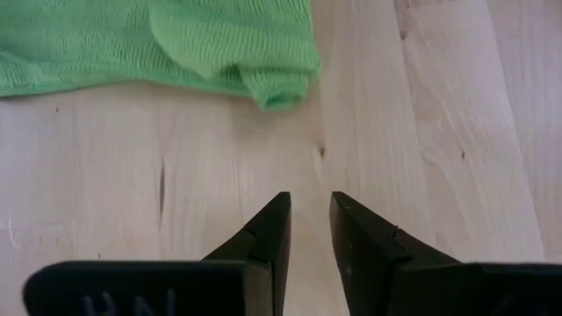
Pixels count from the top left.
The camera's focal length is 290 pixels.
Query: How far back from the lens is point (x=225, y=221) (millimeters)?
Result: about 148 millimeters
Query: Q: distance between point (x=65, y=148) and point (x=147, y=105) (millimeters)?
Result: about 55 millimeters
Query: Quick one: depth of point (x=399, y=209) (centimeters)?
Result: about 14.0 centimeters
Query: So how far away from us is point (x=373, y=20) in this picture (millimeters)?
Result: about 154 millimeters
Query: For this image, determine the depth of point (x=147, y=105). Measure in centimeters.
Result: about 16.1 centimeters
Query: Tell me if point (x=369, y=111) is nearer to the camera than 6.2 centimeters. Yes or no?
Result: no
